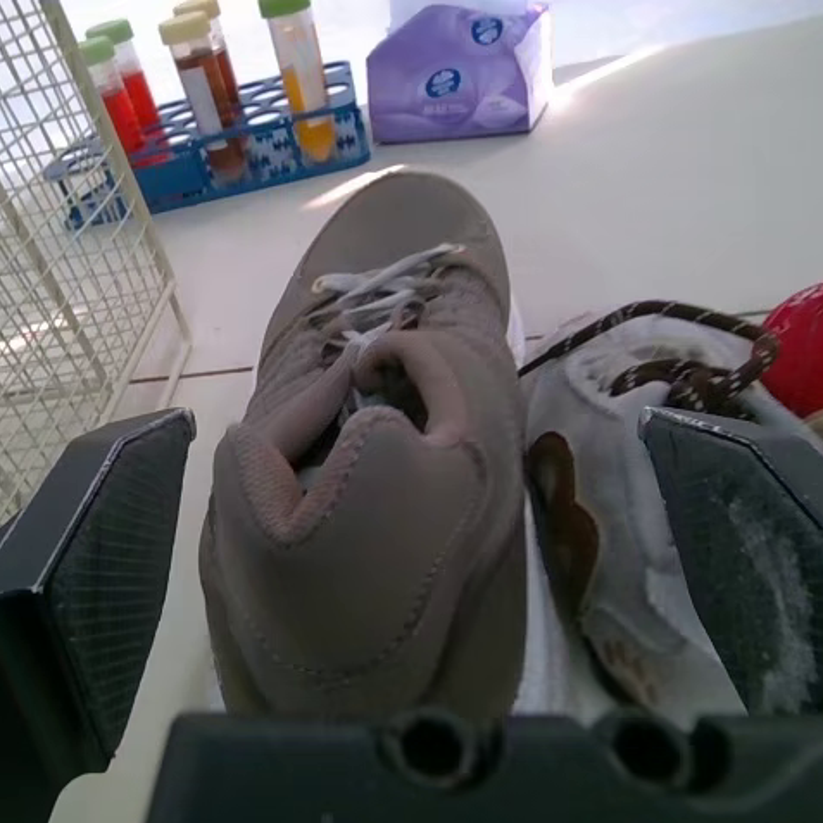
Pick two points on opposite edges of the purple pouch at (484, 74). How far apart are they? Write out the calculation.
Actual span ≈ 13.1 cm
Opposite edges: (368, 74), (551, 74)
Apparent span = 551 - 368 = 183 px
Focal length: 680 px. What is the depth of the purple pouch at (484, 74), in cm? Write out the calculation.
Distance from the camera = focal length · actual span / apparent span = 680 · 13.1 / 183 = 48.7 cm
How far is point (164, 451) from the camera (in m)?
0.089
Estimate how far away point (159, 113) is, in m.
0.531
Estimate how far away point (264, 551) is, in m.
0.083
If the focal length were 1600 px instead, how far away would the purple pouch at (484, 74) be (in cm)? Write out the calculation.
Distance from the camera = focal length · actual span / apparent span = 1600 · 13.1 / 183 = 114.5 cm
